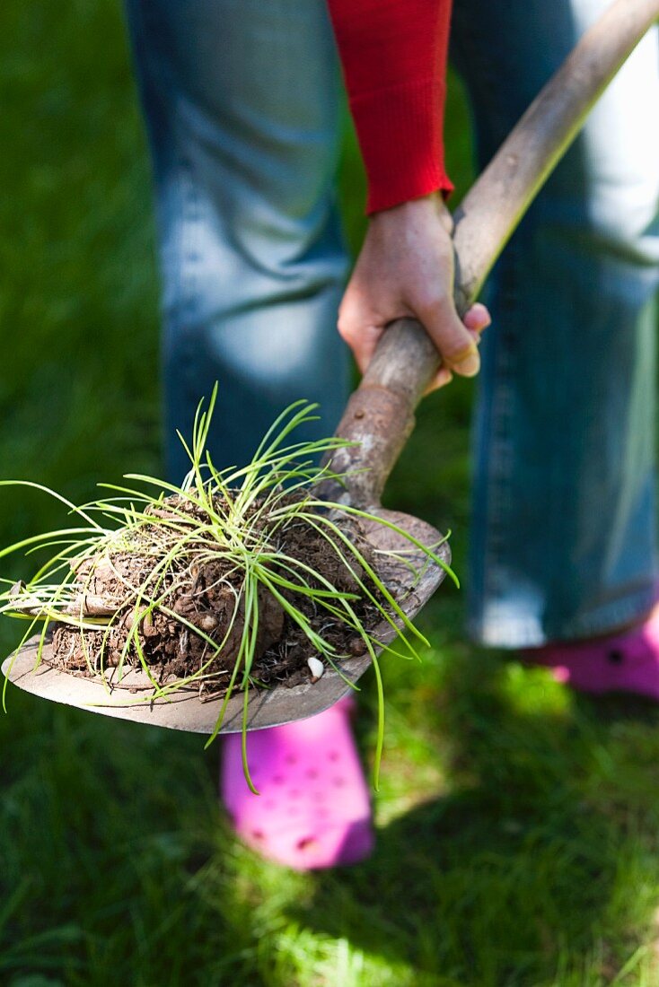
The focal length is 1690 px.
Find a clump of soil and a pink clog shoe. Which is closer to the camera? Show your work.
Clump of soil: at (209, 604), depth ≈ 96.7 cm
Pink clog shoe: at (302, 791), depth ≈ 133.7 cm
Compare the depths: 96.7 < 133.7
Answer: clump of soil
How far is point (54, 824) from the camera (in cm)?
130.7
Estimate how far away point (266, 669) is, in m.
0.967
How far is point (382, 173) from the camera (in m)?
1.093
